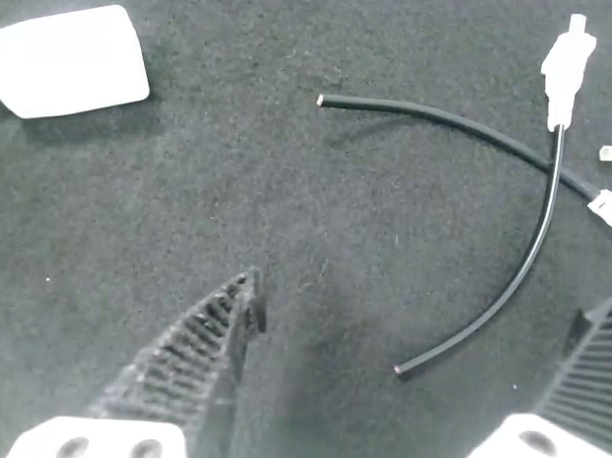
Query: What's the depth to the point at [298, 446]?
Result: 153 mm.
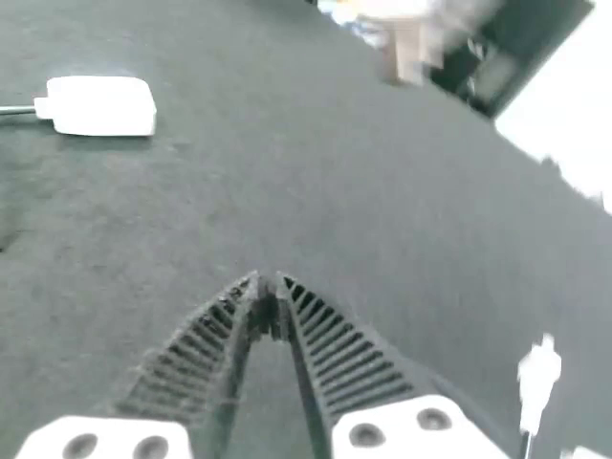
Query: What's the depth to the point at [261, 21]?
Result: 405 mm.
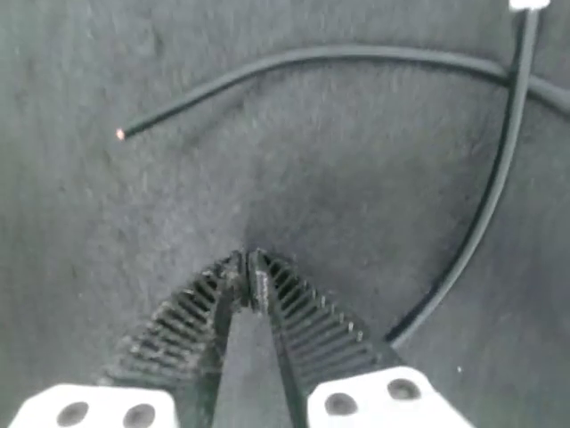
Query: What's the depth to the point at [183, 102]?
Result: 115 mm.
